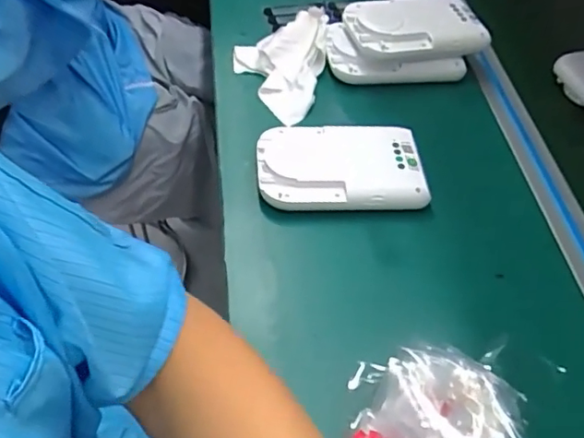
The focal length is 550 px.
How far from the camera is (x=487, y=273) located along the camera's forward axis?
461 mm

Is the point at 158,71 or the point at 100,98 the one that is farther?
the point at 158,71

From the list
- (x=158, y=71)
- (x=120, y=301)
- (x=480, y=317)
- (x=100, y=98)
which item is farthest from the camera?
(x=158, y=71)

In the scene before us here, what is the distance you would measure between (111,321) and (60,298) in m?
0.034

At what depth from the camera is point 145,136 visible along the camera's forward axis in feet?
2.739

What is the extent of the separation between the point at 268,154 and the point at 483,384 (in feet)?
0.871

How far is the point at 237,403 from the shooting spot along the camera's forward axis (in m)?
0.272

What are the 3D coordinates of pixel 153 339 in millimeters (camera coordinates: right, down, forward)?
(-67, 59, 270)

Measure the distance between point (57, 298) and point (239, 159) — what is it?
0.309m

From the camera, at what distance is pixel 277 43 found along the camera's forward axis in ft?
1.964

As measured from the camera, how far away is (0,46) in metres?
0.568

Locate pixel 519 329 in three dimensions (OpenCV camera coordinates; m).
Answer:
(0.196, 0.095, 0.460)

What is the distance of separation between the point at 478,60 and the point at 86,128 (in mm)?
517

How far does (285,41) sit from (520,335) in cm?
38.1

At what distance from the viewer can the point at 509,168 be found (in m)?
0.548

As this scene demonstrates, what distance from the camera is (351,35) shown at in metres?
0.592

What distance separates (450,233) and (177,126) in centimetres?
49.6

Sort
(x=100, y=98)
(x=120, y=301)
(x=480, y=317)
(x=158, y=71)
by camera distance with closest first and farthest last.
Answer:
1. (x=120, y=301)
2. (x=480, y=317)
3. (x=100, y=98)
4. (x=158, y=71)

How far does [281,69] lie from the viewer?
1.947 feet

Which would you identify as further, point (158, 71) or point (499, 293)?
point (158, 71)

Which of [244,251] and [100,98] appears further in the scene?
[100,98]

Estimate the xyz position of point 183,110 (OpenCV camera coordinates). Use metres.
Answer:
(-0.165, -0.165, 0.845)

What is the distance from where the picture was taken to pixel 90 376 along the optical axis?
0.248 meters
